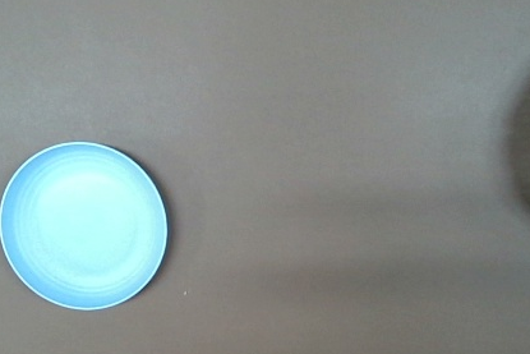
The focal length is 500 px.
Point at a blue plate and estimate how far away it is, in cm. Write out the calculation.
Position in the image: (82, 214)
Opposite edges: (83, 142), (83, 308)
Span in pixels = 308 − 142 = 166 px
Actual span ≈ 19.8 cm
Distance from the camera = focal length × actual span ÷ span in pixels = 500 × 19.8 ÷ 166 = 59.6 cm
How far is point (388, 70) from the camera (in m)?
0.563
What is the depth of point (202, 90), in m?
0.572
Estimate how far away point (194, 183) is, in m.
0.590
